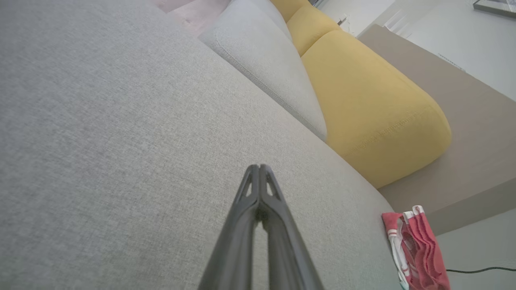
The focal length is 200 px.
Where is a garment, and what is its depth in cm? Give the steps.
Location: (415, 249)
Edge pixels: (393, 258), (438, 245)
Apparent size = √((438 - 393)² + (258 - 245)²) = 47 px
Physical size ≈ 8.5 cm
Distance = focal length · physical size / apparent size = 200 · 8.5 / 47 = 36.2 cm
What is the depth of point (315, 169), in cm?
35.5
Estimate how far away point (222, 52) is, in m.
0.538
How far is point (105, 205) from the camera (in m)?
0.129
